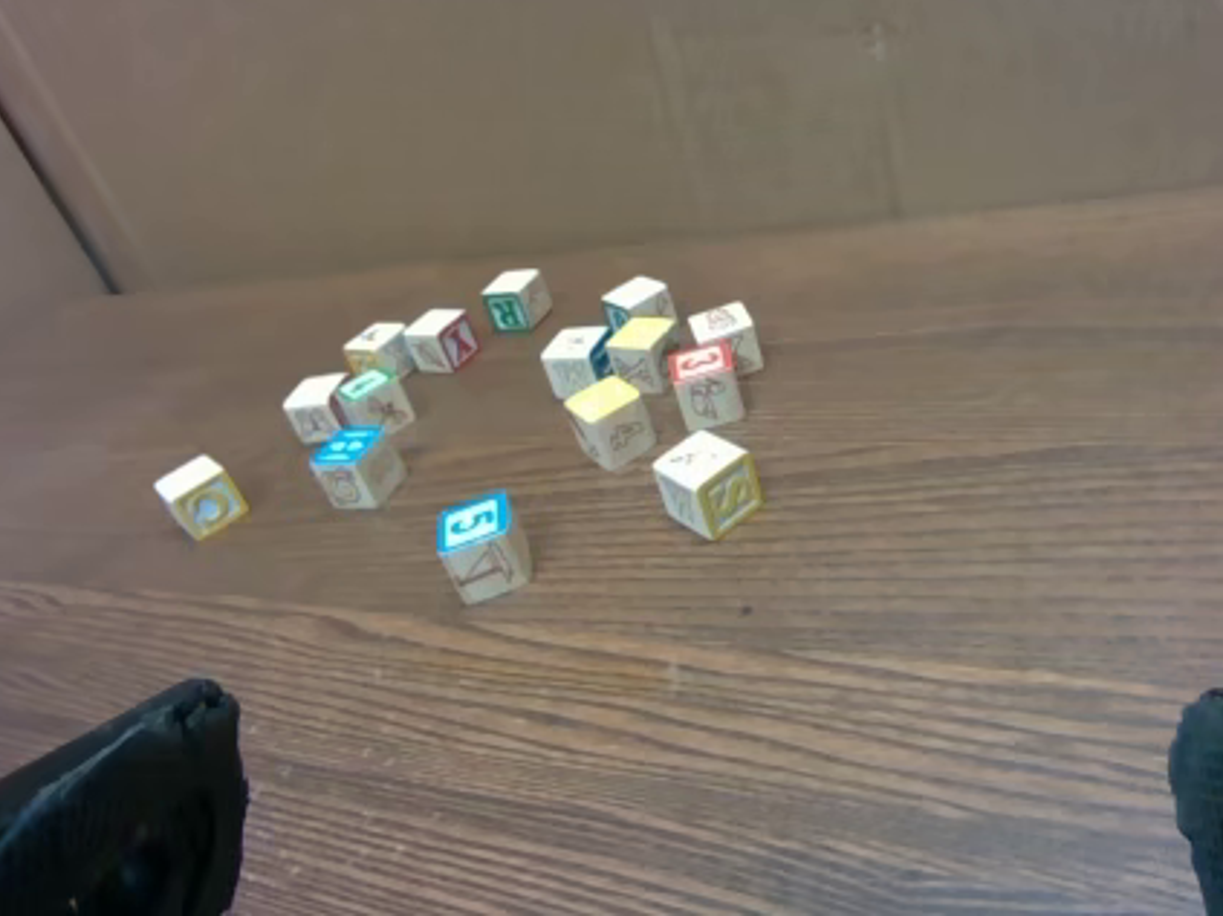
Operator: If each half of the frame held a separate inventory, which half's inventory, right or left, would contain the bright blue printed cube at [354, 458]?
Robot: left
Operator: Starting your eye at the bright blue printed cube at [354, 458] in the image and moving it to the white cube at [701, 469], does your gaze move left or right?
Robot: right
